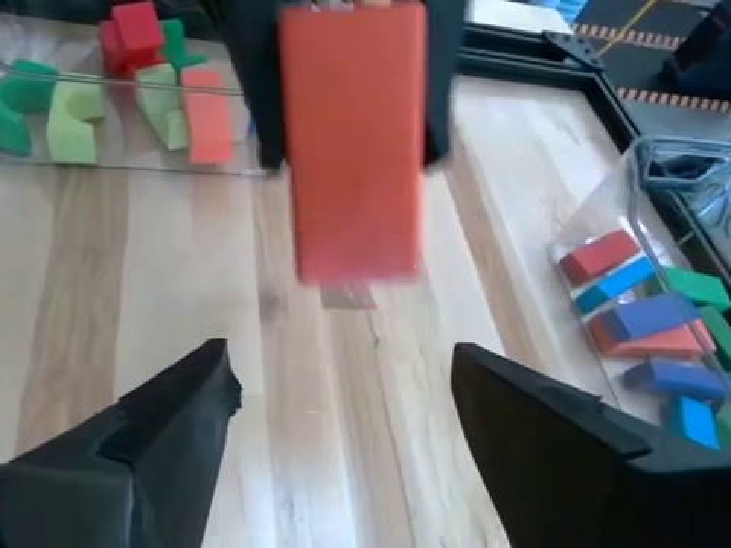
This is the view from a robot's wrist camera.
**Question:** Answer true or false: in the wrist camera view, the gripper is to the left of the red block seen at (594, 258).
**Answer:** true

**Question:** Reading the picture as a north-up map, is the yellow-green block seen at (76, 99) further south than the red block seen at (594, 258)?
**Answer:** no

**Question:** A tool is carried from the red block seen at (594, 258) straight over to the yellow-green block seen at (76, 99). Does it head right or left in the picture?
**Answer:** left

